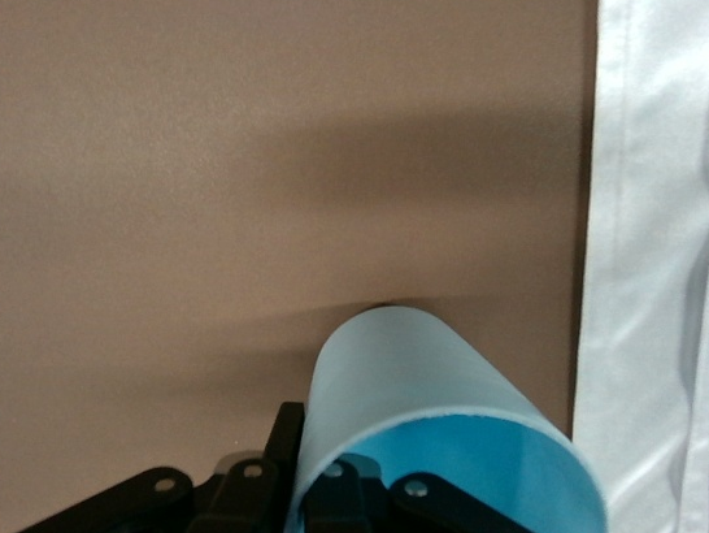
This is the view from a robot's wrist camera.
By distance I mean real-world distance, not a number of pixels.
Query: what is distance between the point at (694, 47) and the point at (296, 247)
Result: About 0.150 metres.
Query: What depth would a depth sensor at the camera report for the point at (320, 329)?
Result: About 0.191 metres.
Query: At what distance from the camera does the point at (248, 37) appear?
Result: About 0.167 metres.
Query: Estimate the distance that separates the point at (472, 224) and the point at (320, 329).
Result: About 0.068 metres.
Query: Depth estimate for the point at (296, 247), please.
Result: About 0.184 metres.
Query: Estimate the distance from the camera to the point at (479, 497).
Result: About 0.167 metres.
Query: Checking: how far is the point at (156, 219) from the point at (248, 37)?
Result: About 0.072 metres.
